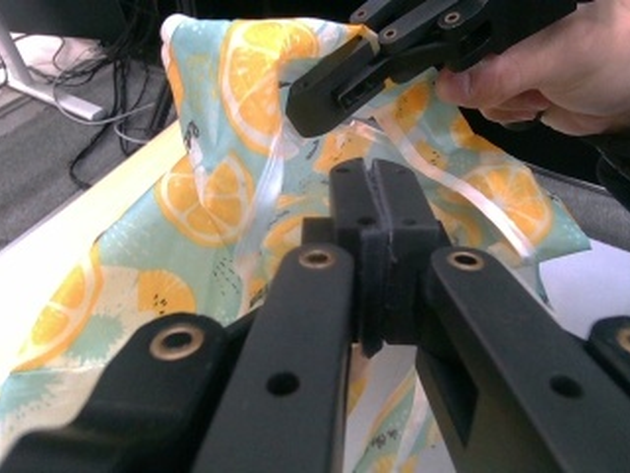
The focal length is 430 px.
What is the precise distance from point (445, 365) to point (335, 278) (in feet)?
0.092

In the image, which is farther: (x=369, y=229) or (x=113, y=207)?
(x=113, y=207)

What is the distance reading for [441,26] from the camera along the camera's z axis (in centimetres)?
15.1

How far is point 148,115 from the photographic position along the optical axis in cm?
161.0

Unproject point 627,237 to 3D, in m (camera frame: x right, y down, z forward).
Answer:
(1.005, 0.003, 1.312)

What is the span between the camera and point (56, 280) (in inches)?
17.00

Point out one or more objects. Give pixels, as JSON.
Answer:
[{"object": "pale ribbon handle", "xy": [264, 198]}]

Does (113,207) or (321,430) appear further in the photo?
(113,207)

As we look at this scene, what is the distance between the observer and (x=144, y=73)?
1.798 metres

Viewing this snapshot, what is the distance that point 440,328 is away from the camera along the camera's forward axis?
3.11 inches

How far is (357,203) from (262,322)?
4.1 cm

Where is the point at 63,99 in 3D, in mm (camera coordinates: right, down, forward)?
(-920, -503, 1615)

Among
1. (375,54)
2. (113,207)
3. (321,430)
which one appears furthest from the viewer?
(113,207)

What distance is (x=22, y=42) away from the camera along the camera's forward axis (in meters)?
1.869

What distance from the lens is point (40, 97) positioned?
1.621 m

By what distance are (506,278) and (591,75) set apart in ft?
0.519

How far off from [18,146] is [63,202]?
33.0 centimetres

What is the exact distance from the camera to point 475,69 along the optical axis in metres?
0.171
